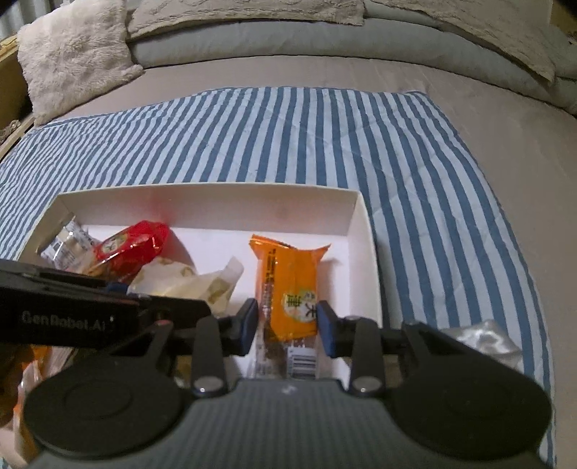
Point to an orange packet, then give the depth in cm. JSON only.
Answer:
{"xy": [289, 285], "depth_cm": 14.6}

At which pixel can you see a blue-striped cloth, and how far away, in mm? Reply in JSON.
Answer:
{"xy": [289, 137], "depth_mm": 262}

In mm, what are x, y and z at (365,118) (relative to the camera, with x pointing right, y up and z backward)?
(92, 152, -286)

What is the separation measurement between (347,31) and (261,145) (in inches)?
23.27

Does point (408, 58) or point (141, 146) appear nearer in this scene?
point (141, 146)

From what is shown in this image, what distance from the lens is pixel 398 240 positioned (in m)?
0.20

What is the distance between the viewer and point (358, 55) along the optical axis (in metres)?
0.59

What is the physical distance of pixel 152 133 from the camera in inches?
12.11

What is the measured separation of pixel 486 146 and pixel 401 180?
18.6cm

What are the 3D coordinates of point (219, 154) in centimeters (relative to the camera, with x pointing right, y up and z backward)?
(-7.1, 9.2, -25.6)

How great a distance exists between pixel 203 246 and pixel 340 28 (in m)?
0.71

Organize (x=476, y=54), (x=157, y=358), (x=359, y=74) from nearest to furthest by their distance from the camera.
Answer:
(x=157, y=358) → (x=359, y=74) → (x=476, y=54)

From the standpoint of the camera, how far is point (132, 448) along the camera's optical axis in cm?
3.2

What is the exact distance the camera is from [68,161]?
31.5cm

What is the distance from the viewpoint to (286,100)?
321mm

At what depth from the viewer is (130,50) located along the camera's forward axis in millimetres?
578

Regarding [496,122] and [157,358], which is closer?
[157,358]

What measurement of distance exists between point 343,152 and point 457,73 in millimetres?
706

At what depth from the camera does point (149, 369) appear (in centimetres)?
5.8
